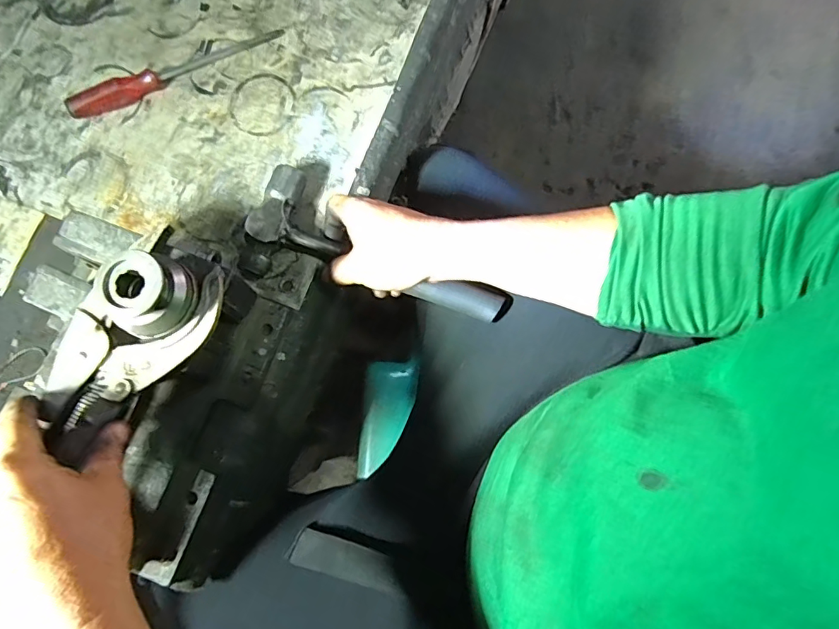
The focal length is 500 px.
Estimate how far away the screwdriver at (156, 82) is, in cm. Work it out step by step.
Edges: (65, 108), (281, 36)
True size parallel to the image plane ≈ 23.2 cm
Size in pixels = √((281 − 65)² + (108 − 36)²) = 228 px
Depth = focal length × true size ÷ size in pixels = 500 × 23.2 ÷ 228 = 50.9 cm
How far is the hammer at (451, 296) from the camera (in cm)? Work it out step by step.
Edges: (250, 210), (512, 303)
True size parallel to the image plane ≈ 26.0 cm
Size in pixels = √((512 − 250)² + (303 − 210)²) = 278 px
Depth = focal length × true size ÷ size in pixels = 500 × 26.0 ÷ 278 = 46.8 cm
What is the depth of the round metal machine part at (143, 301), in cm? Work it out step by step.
Edges: (101, 293), (196, 293)
True size parallel to the image plane ≈ 6.5 cm
Size in pixels = 196 − 101 = 95 px
Depth = focal length × true size ÷ size in pixels = 500 × 6.5 ÷ 95 = 34.2 cm
